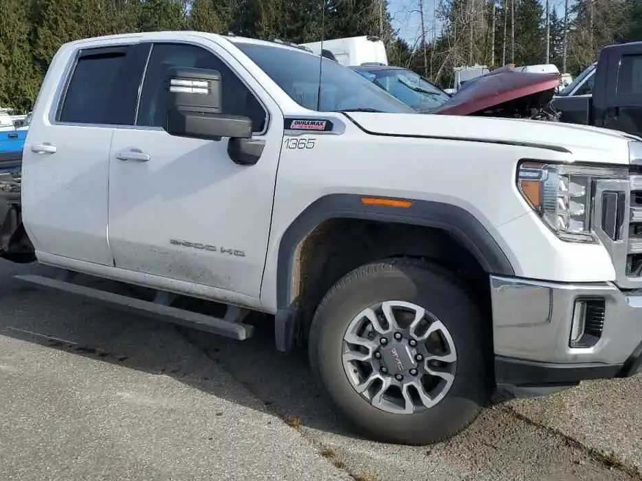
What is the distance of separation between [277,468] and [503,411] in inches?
49.8

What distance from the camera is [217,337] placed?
15.8 ft

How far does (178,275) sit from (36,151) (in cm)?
146

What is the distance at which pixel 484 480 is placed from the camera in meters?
2.96

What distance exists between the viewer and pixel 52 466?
10.0ft

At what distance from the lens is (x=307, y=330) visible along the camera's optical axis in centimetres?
358

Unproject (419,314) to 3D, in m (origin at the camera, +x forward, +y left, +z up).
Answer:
(3.04, -0.43, -0.33)

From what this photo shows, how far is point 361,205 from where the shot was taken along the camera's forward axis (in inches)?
122

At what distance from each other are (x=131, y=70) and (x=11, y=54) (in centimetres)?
3493

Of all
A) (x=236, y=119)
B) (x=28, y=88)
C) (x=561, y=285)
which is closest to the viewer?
(x=561, y=285)

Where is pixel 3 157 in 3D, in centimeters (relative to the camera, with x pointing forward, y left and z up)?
(895, 429, 112)

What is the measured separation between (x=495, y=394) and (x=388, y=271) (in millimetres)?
1155

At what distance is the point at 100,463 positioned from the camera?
3.09 meters

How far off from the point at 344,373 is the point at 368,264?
520 mm

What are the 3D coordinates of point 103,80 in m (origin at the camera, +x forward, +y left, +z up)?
(4.34, 1.41, 1.04)

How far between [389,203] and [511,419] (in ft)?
4.38

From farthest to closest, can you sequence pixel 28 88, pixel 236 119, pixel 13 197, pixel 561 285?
pixel 28 88 → pixel 13 197 → pixel 236 119 → pixel 561 285

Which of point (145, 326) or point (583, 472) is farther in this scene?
point (145, 326)

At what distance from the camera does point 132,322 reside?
16.8 feet

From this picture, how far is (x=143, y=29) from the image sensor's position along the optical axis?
4171 centimetres

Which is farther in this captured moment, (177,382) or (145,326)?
(145,326)

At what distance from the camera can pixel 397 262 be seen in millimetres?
3156
